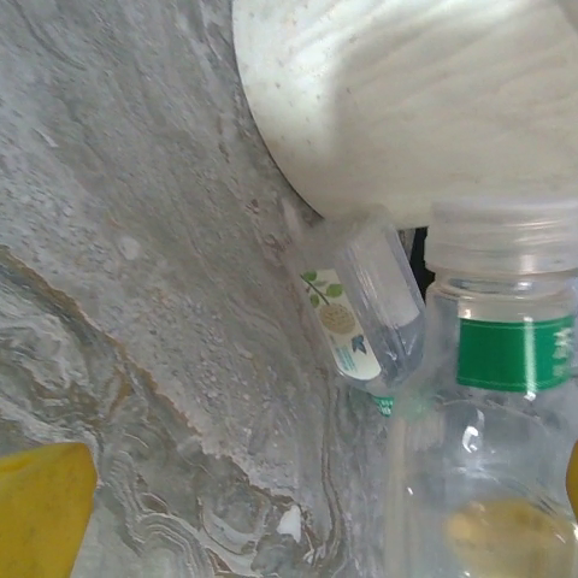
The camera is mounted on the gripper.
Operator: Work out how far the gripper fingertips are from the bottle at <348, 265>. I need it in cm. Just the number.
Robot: 17
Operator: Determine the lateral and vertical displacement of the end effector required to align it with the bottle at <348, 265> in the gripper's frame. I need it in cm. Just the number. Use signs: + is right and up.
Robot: [1, -3]
